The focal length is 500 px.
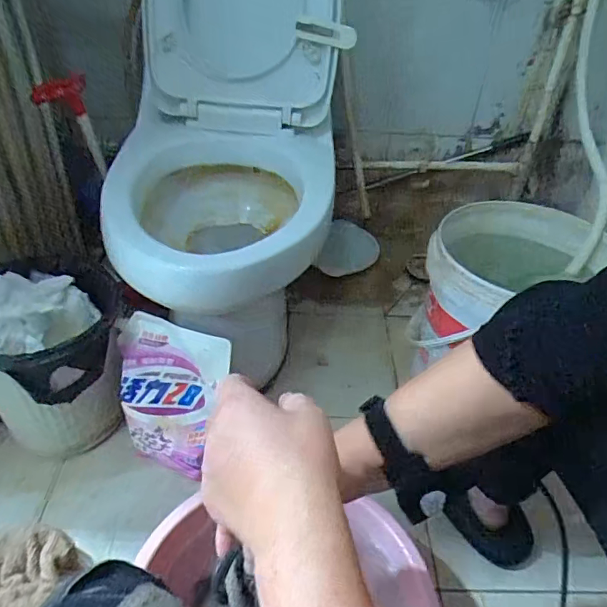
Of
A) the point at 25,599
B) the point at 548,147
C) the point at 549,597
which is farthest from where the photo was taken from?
the point at 548,147

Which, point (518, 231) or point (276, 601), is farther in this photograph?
point (518, 231)

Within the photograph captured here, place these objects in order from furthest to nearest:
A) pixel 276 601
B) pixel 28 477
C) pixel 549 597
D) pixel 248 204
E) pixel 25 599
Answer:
pixel 248 204 → pixel 28 477 → pixel 549 597 → pixel 25 599 → pixel 276 601

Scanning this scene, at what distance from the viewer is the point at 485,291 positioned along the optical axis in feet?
2.289

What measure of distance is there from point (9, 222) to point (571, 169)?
4.140 ft

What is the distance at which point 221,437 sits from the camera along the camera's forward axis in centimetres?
28.7

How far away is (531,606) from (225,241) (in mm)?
824

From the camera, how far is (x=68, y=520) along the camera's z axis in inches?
29.25

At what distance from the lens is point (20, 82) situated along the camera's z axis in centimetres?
89.5

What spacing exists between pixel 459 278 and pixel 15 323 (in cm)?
64.9

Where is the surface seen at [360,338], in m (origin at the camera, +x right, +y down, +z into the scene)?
(0.128, 0.079, 1.114)

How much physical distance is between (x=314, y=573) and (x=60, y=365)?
611 mm

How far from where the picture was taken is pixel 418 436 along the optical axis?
1.261ft

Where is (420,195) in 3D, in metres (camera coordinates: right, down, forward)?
(0.309, -0.284, 1.308)

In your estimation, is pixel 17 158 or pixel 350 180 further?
pixel 350 180

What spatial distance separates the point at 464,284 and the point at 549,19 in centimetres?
76.8

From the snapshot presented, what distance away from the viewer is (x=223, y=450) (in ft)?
0.932

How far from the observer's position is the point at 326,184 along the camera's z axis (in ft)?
3.860

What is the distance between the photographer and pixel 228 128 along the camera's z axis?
960 mm

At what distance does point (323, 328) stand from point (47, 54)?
2.532 feet

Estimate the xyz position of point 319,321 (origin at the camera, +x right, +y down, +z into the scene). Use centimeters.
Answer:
(3.6, 4.1, 111.5)

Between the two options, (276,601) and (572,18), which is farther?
(572,18)

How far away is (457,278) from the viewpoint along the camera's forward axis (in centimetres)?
73.3
